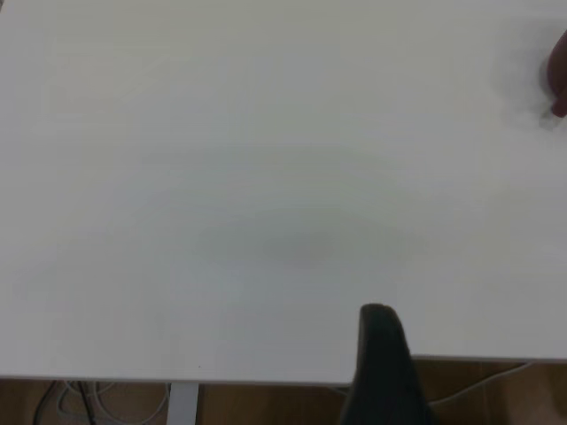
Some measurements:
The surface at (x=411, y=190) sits 516 mm from the camera.
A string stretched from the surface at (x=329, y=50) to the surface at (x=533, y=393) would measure 961 mm.
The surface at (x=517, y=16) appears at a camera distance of 608 mm.
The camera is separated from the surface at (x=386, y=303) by 470 mm.
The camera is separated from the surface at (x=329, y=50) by 584 mm.
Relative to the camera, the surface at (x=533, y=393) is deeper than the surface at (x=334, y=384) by 1100 mm.
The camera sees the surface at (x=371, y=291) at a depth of 474 mm.
